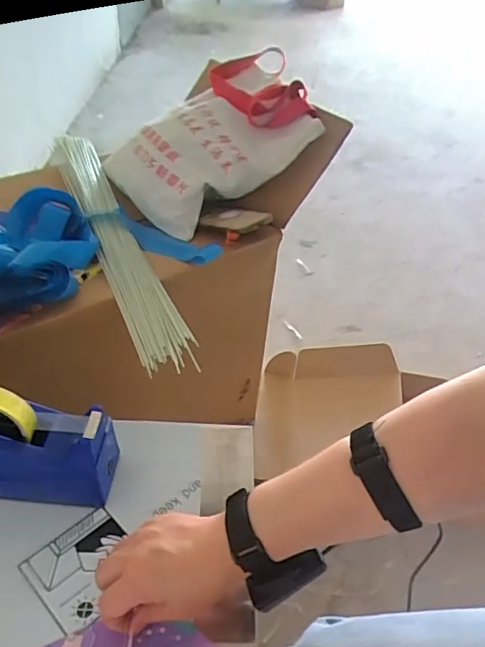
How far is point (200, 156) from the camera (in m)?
0.84
